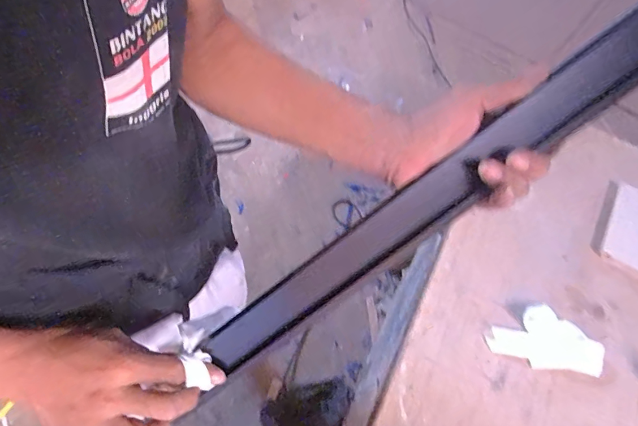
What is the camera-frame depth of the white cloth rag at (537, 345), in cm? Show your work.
Edges: (490, 328), (603, 371)
Real span parallel to the image plane: about 17.4 cm
Apparent span = sqrt((603 - 490)^2 + (371 - 328)^2) = 121 px
Focal length: about 420 px
Distance = focal length * real span / apparent span = 420 * 17.4 / 121 = 60.4 cm
